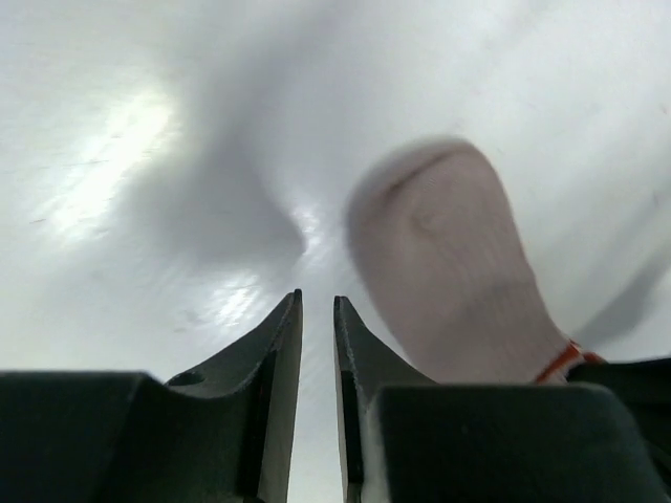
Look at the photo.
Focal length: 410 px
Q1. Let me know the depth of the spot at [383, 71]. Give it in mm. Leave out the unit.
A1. 166

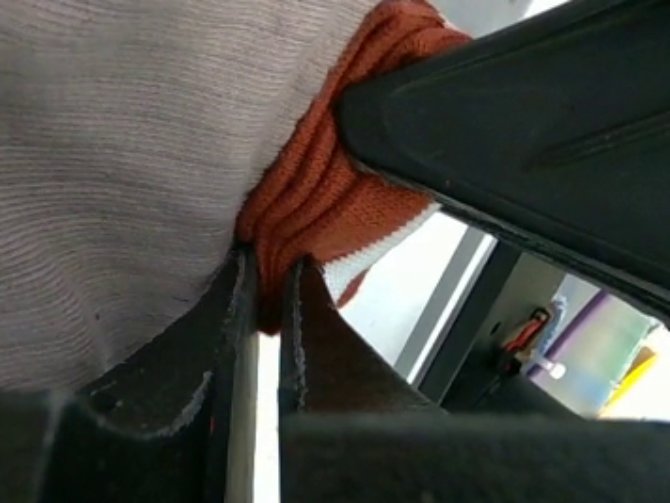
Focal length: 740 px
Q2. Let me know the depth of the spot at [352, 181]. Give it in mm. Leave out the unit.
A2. 139

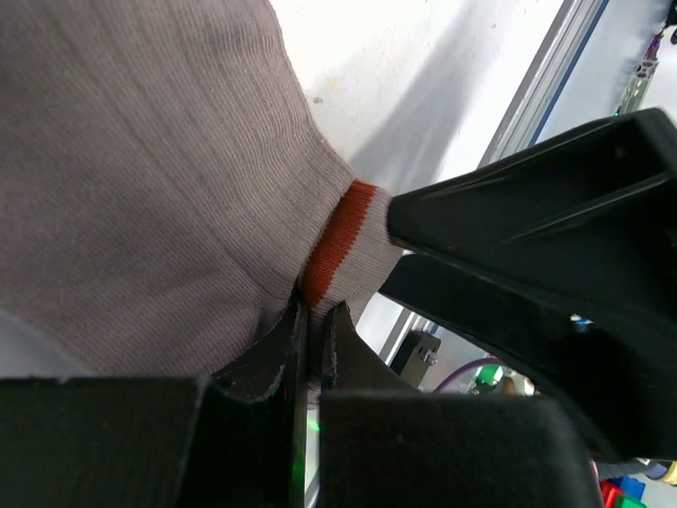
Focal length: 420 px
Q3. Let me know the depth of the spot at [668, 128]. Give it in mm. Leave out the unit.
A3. 118

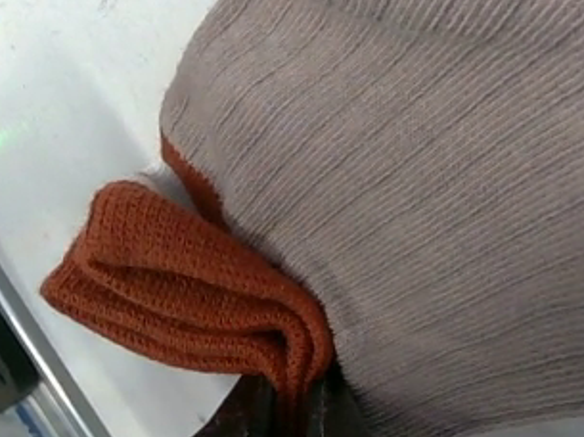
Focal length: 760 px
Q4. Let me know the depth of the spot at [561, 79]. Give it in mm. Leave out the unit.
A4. 85

